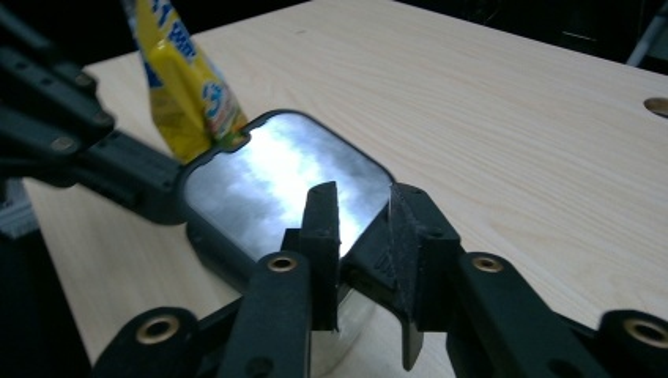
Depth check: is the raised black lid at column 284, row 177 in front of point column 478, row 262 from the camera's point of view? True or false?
False
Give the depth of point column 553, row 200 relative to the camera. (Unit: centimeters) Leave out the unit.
26.1
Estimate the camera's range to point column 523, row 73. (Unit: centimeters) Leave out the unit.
41.3
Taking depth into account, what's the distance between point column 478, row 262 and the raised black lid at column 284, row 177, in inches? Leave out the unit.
3.4
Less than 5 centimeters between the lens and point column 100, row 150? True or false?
False
